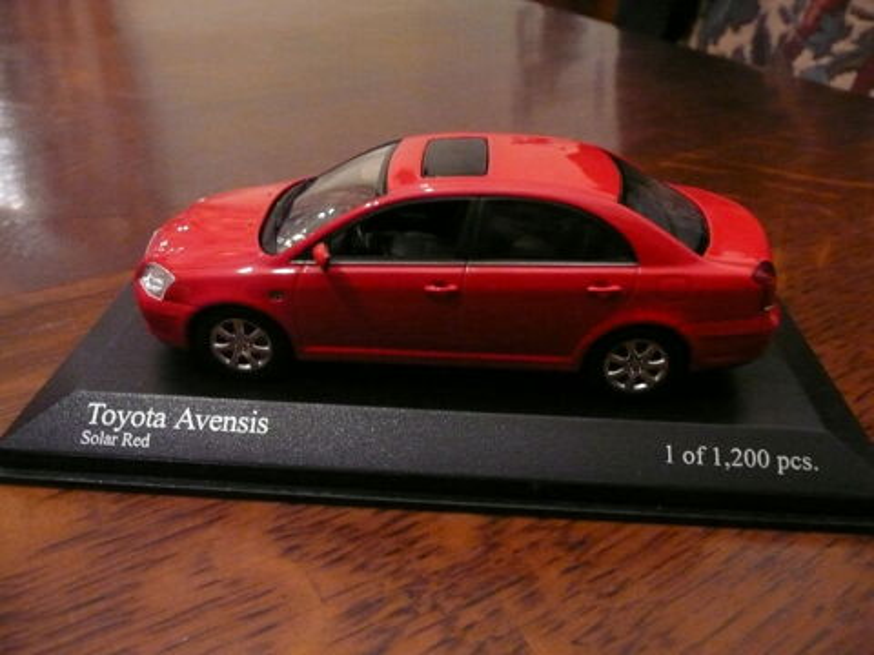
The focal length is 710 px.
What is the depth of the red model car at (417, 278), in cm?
12.3
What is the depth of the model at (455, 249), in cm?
12.3
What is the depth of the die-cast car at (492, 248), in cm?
12.3
